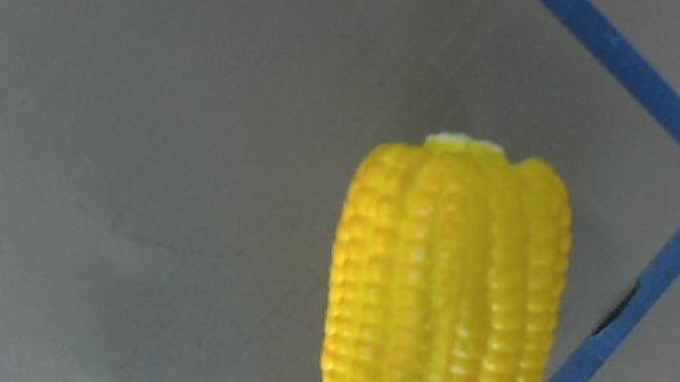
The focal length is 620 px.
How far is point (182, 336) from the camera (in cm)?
16.6
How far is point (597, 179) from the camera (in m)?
0.177
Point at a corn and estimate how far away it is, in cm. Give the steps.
Pixel: (451, 245)
Edge pixels: (325, 339), (542, 370)
Apparent span = √((542 - 325)² + (370 - 339)²) = 219 px
Actual span ≈ 4.7 cm
Depth = focal length × actual span / apparent span = 620 × 4.7 / 219 = 13.3 cm
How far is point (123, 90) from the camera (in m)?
0.156
